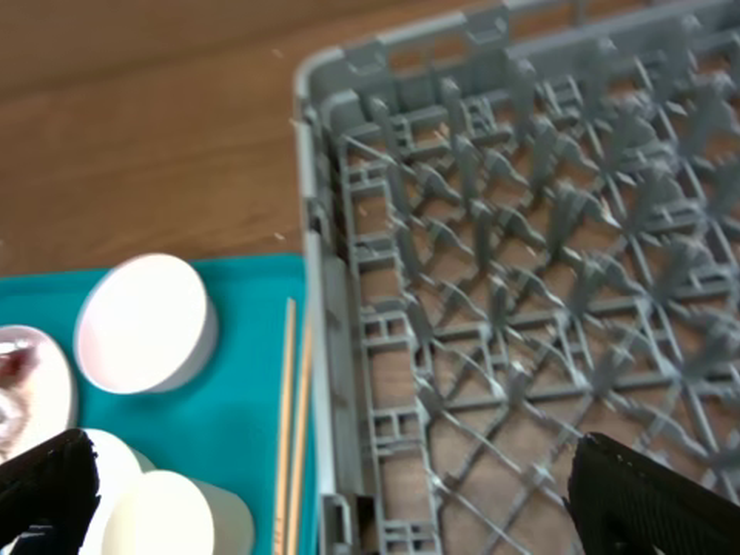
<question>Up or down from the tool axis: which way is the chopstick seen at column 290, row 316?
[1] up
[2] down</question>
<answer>[2] down</answer>
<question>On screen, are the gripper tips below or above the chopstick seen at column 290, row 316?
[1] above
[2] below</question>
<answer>[2] below</answer>
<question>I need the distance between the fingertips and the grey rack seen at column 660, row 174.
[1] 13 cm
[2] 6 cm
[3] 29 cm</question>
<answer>[3] 29 cm</answer>
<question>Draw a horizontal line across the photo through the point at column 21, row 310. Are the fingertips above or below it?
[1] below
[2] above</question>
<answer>[1] below</answer>
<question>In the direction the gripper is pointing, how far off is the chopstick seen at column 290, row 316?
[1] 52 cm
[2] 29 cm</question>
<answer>[2] 29 cm</answer>
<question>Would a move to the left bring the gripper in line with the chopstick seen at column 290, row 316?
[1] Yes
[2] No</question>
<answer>[1] Yes</answer>
